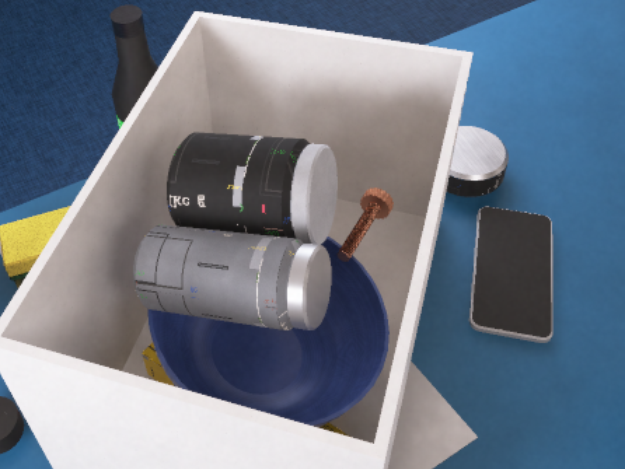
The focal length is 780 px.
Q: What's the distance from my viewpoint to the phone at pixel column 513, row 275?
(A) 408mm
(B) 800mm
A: B
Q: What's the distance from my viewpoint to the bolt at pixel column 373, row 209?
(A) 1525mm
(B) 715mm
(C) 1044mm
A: B
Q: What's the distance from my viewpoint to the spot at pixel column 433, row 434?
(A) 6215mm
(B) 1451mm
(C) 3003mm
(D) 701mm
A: D
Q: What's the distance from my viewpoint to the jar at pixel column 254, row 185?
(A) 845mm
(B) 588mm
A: B
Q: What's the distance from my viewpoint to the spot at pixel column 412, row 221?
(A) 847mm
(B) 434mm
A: A
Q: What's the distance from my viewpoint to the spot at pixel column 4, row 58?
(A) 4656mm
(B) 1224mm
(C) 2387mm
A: C
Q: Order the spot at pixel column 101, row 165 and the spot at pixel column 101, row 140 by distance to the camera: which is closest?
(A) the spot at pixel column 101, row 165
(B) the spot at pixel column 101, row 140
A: A
